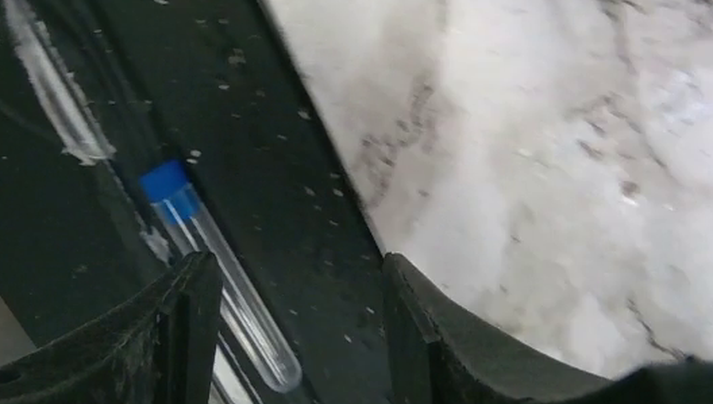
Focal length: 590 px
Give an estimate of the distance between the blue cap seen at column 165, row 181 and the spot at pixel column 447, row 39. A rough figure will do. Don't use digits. nine centimetres
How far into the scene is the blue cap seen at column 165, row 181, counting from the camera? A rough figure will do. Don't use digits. seventeen centimetres
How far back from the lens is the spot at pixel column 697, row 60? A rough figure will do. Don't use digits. fifteen centimetres
